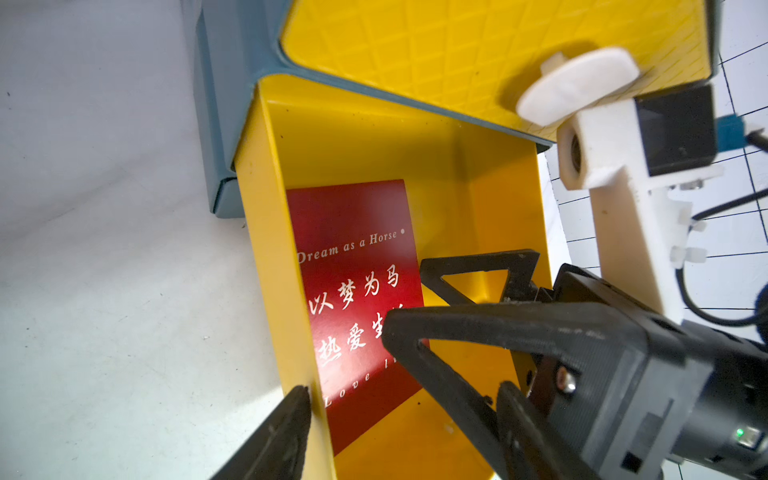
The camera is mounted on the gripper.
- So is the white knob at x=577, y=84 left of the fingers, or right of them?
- Right, judging by the image.
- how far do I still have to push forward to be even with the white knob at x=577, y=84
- Roughly 40 millimetres ahead of the tips.
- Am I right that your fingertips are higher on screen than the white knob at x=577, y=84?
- No.
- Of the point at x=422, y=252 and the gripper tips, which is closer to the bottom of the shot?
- The gripper tips are closer to the bottom edge than the point at x=422, y=252.
